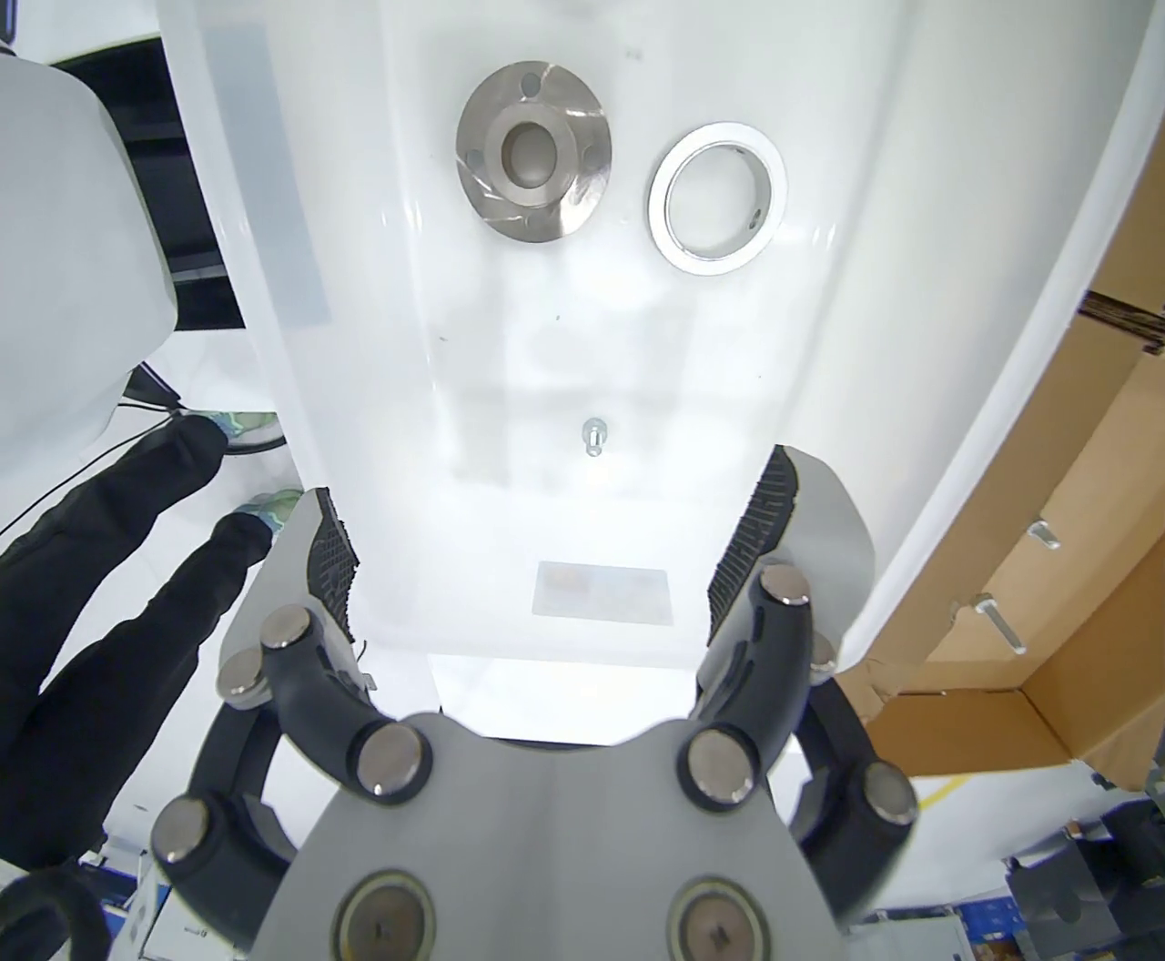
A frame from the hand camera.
I need the width of the metal flange.
A) 11.8 cm
B) 5.4 cm
B
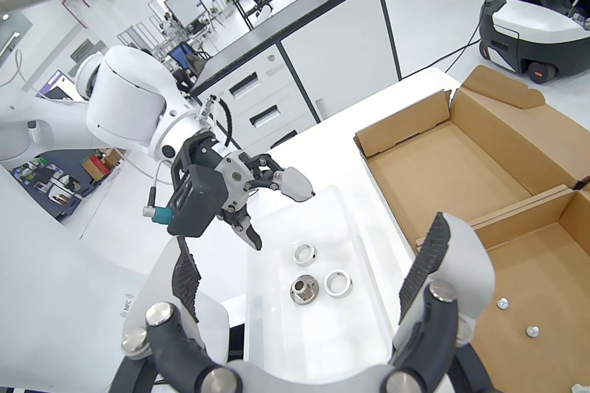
I need the width of the hub.
A) 1.5 cm
B) 2.9 cm
C) 5.5 cm
C
